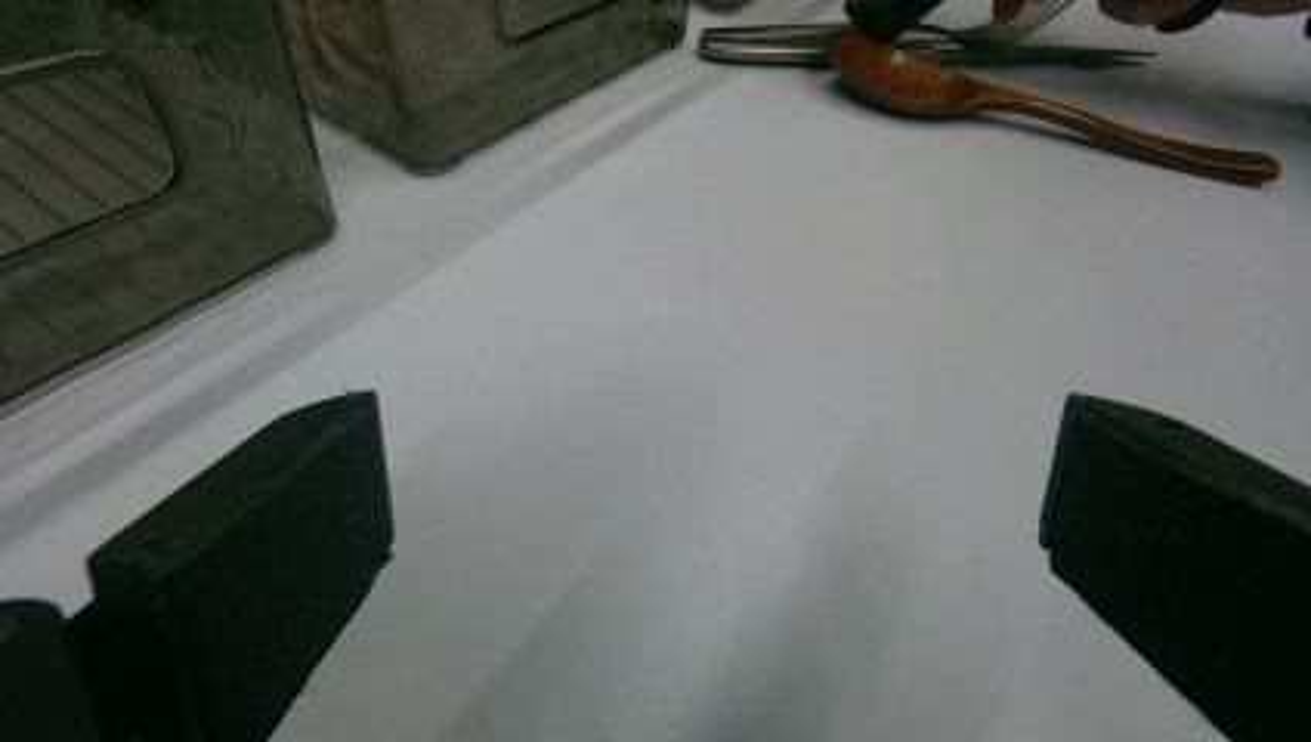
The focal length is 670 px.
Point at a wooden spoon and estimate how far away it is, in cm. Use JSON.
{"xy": [922, 88], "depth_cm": 26.5}
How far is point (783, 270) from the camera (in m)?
0.203
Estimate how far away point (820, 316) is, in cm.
19.2
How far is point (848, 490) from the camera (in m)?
0.155
